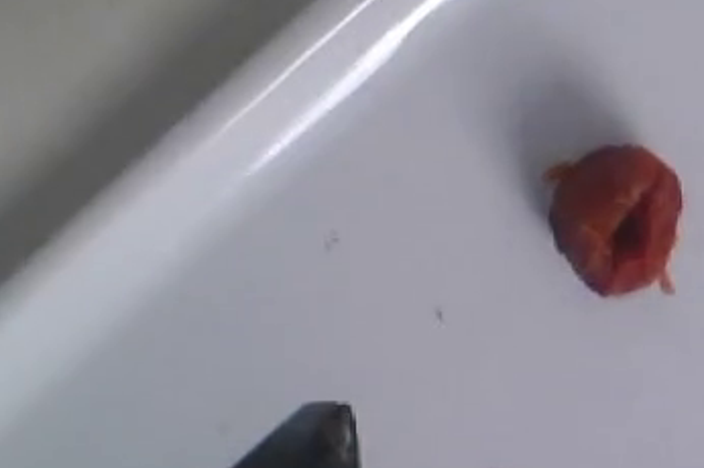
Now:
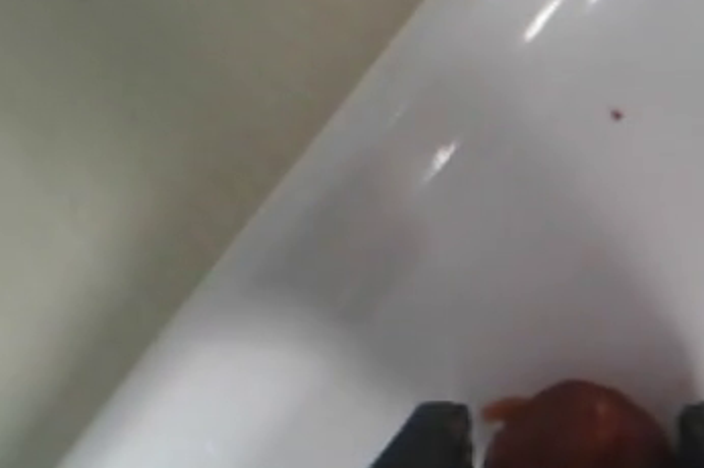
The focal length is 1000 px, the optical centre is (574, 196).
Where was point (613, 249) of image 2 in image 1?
[549, 74]
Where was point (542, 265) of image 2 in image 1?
[498, 81]
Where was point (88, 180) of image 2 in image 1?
out of view
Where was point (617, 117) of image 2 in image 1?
out of view
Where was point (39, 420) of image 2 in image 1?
[59, 172]
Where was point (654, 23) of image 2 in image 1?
out of view
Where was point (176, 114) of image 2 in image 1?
out of view
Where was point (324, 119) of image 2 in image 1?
out of view
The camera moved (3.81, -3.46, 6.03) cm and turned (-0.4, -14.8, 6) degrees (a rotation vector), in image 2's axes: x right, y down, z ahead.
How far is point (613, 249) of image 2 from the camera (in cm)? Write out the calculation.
Match in image 1: (549, 74)
Lens distortion: small
With the camera's turn undone = (549, 74) rotated by (0.4, 14.8, -6) degrees = (798, 53)
Parallax in y = 53 - 249 = -196 px
Pixels from centre = 53 - 196 = -143 px
Depth = (focal length * move down - pixels from centre * move ahead) / parallax = (1000 * (-3.46) - (-143) * 6.03) / (-196) = (-3460 - (-862.29)) / (-196) = -2597.71 / (-196) = 13.3 cm
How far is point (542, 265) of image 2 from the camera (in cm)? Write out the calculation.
Match in image 1: (498, 81)
Lens distortion: small
With the camera's turn undone = (498, 81) rotated by (0.4, 14.8, -6) degrees = (746, 67)
Parallax in x = 746 - 542 = 204 px
Pixels from centre = 746 - 574 = 172 px
Depth = (focal length * move right - pixels from centre * move ahead) / parallax = (1000 * 3.81 - 172 * 6.03) / 204 = (3810 - 1037.16) / 204 = 2772.84 / 204 = 13.6 cm
